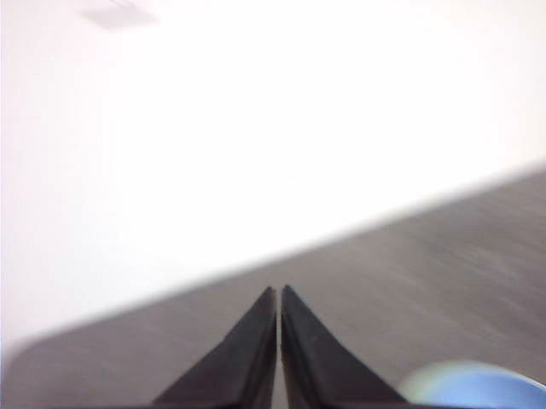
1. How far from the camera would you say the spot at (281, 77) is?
Somewhere near 677 mm.
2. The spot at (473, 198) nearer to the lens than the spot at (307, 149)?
no
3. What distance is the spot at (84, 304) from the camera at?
It's about 694 mm away.
